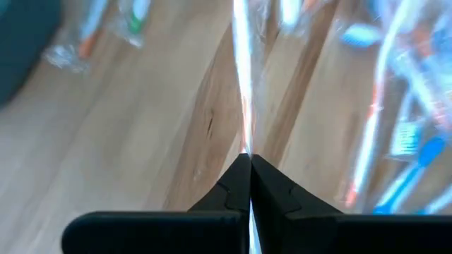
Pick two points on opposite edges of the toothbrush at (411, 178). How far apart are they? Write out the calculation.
Real span ≈ 1.8 cm
Edges: (402, 171), (417, 183)
Span in pixels = √((417 - 402)² + (183 - 171)²) = 19 px
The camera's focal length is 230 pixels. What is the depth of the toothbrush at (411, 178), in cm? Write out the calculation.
Distance from the camera = focal length × real span / span in pixels = 230 × 1.8 / 19 = 21.8 cm
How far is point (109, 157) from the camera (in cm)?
16.9
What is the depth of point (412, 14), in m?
0.221
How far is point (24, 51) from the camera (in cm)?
15.6
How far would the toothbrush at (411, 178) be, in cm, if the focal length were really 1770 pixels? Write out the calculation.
Distance from the camera = focal length × real span / span in pixels = 1770 × 1.8 / 19 = 167.7 cm
